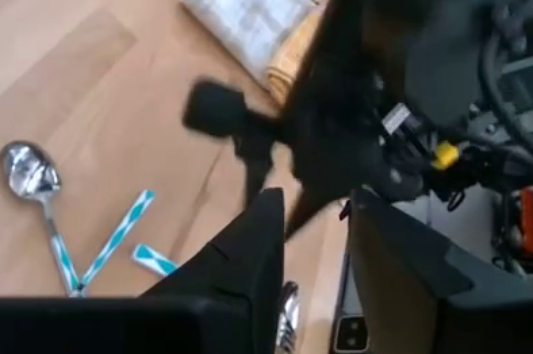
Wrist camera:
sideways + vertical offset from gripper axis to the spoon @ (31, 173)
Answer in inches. 7.7 in left / 3.3 in down
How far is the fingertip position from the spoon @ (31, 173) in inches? ~11.4 in
